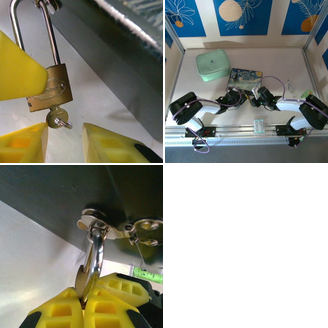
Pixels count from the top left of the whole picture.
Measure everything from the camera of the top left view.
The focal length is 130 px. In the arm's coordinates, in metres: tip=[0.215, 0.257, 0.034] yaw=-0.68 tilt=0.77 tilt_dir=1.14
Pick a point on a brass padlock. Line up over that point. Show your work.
Brass padlock: at (52, 86)
Spot straight below the gripper: (65, 129)
Gap right in the picture ~ -0.003 m
Gap up in the picture ~ 0.026 m
Picture right, in the arm's axes = (cos(yaw), sin(yaw)) = (cos(-0.68), sin(-0.68)) = (0.778, -0.629)
Picture up, in the arm's axes = (-sin(yaw), cos(yaw)) = (0.629, 0.778)
Move = gap right * picture right + gap up * picture up = -0.003 * (0.778, -0.629) + 0.026 * (0.629, 0.778) = (0.014, 0.022) m
Goal = tip + move = (0.215, 0.257) + (0.014, 0.022) = (0.229, 0.279) m
Distance to move = sqrt(0.014**2 + 0.022**2) = 0.026 m
Lined up before moving (within 0.02 m)? 0.026 >= 0.02, so no
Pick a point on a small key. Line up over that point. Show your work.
Small key: at (55, 117)
Spot straight below the gripper: (65, 129)
Gap right in the picture ~ -0.004 m
Gap up in the picture ~ 0.008 m
Picture right, in the arm's axes = (cos(yaw), sin(yaw)) = (cos(-0.68), sin(-0.68)) = (0.778, -0.629)
Picture up, in the arm's axes = (-sin(yaw), cos(yaw)) = (0.629, 0.778)
Move = gap right * picture right + gap up * picture up = -0.004 * (0.778, -0.629) + 0.008 * (0.629, 0.778) = (0.002, 0.009) m
Goal = tip + move = (0.215, 0.257) + (0.002, 0.009) = (0.217, 0.266) m
Distance to move = sqrt(0.002**2 + 0.009**2) = 0.009 m
Lined up before moving (within 0.02 m)? 0.009 < 0.02, so yes
